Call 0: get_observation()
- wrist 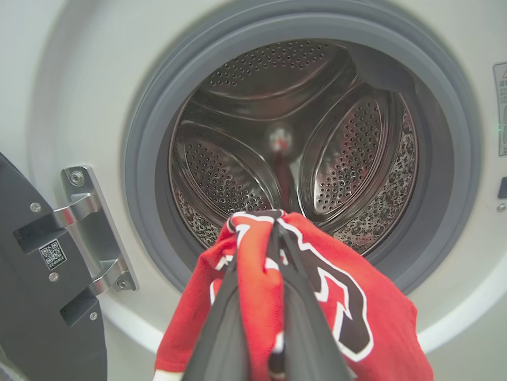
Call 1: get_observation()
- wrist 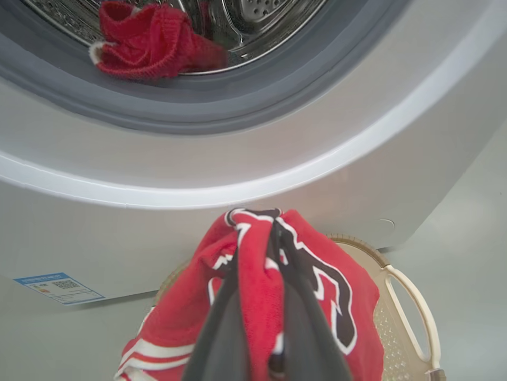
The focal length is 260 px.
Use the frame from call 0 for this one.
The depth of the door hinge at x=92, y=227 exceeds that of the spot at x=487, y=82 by 2.0 inches.
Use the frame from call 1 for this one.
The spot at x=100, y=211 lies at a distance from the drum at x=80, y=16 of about 6.8 inches.
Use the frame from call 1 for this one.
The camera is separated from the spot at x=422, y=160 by 10.4 inches.
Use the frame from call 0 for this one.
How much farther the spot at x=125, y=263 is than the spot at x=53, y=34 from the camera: 3.1 inches.
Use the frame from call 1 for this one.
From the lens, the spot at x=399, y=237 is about 16.2 inches away.
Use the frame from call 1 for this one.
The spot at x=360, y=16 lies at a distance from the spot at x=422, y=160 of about 6.7 inches.
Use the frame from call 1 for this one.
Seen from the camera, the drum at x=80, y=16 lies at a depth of 8.5 inches.
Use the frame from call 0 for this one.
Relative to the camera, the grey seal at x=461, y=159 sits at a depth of 8.1 inches.
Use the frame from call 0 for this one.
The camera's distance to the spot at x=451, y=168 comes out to 8.3 inches.
